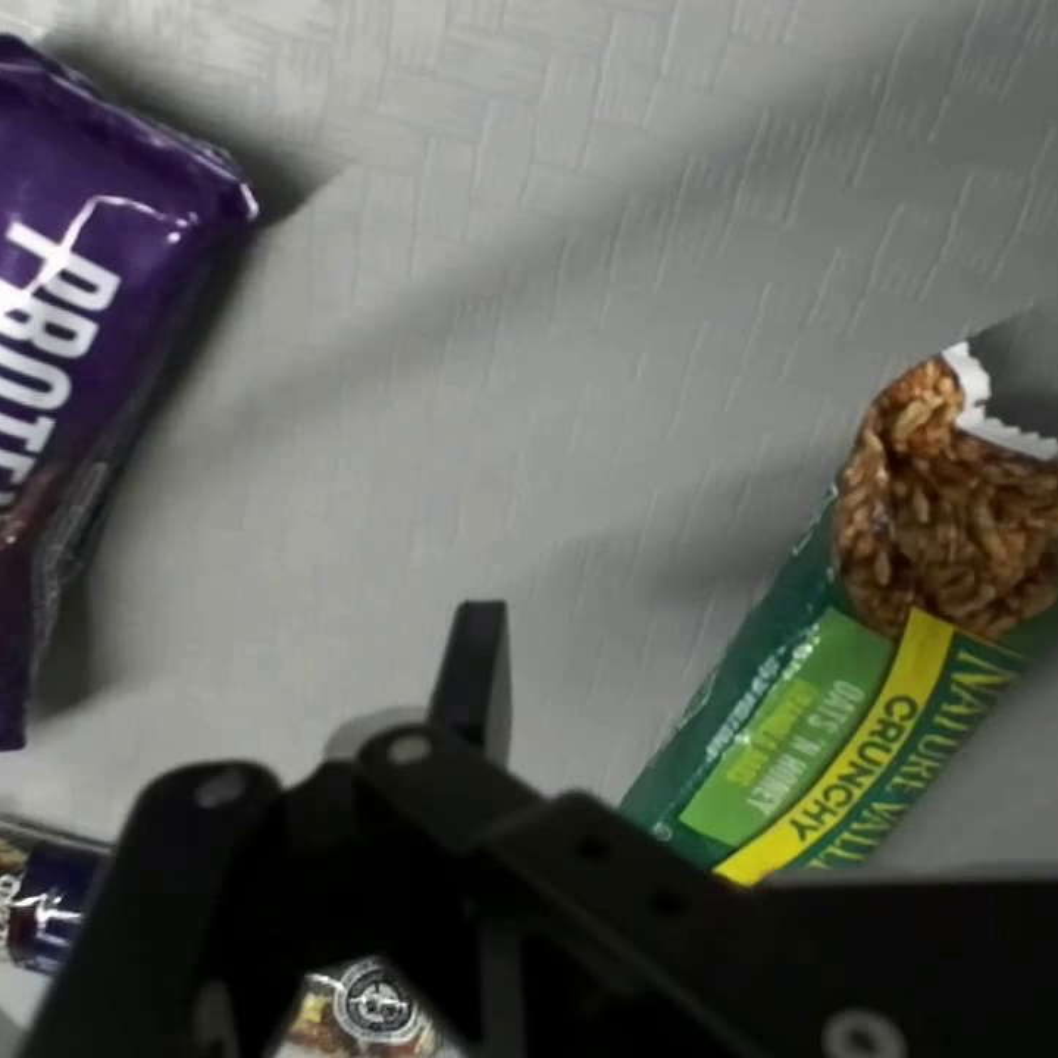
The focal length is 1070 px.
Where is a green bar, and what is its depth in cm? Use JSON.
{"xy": [820, 706], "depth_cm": 17.8}
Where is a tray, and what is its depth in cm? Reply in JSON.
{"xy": [470, 440], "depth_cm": 19.3}
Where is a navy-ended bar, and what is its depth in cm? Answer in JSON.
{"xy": [33, 888], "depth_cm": 24.2}
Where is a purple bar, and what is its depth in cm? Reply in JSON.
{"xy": [28, 382], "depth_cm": 17.1}
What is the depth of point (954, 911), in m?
0.089
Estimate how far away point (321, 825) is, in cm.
11.1
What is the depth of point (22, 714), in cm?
20.9
